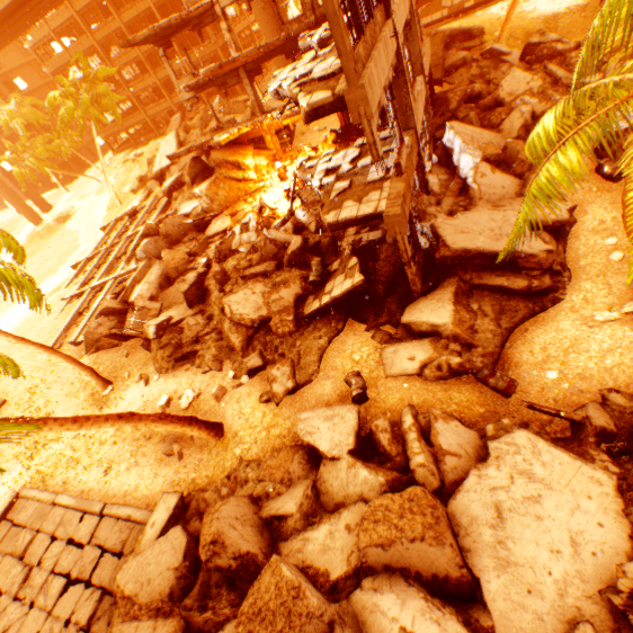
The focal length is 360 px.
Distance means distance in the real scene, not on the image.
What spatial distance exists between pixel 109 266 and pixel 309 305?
1968cm

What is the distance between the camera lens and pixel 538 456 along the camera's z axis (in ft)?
24.8

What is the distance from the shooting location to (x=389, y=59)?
930cm

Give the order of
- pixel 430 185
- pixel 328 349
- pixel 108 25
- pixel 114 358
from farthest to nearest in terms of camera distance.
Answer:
pixel 108 25 > pixel 114 358 > pixel 430 185 > pixel 328 349

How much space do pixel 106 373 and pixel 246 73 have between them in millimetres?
18678

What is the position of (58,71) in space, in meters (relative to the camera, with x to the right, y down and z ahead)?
(-34.59, -32.77, 49.05)

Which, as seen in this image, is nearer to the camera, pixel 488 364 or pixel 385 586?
pixel 385 586

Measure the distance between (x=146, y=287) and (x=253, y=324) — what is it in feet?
30.9

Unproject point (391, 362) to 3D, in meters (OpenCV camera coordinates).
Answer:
(2.25, 1.37, 10.80)

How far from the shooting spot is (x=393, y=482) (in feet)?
25.3

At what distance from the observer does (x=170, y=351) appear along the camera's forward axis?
48.9 ft

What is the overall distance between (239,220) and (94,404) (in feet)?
39.9

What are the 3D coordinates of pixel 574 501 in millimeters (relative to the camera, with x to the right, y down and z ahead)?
(4934, 3537, 6784)

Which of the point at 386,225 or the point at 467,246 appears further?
the point at 467,246

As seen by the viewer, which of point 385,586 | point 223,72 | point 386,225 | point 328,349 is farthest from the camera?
point 223,72

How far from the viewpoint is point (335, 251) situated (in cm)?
1476

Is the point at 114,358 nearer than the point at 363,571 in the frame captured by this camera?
No

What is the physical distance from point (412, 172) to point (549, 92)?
10.2m

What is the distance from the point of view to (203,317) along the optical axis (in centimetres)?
1559

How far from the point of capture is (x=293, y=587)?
5.61 m

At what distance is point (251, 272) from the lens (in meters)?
14.5

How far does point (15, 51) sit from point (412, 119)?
74880 millimetres

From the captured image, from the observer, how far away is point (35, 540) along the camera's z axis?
11.8 meters
